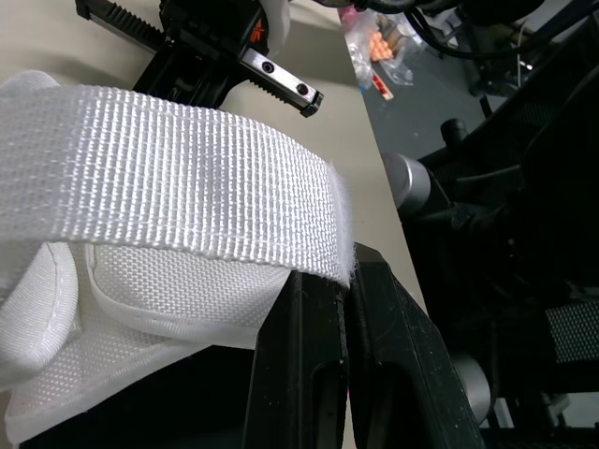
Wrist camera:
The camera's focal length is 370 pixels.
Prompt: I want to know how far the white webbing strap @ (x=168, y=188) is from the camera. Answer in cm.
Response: 5.8 cm

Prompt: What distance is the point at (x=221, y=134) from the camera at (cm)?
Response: 6.4 cm

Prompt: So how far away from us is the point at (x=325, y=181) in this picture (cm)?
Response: 7.4 cm

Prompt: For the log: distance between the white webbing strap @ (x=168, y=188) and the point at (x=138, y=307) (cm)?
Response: 6.7 cm

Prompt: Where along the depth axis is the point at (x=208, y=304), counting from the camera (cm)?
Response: 11.4 cm

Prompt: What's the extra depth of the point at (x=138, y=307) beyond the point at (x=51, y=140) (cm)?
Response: 5.5 cm

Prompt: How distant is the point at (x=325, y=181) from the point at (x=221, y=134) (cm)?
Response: 2.2 cm

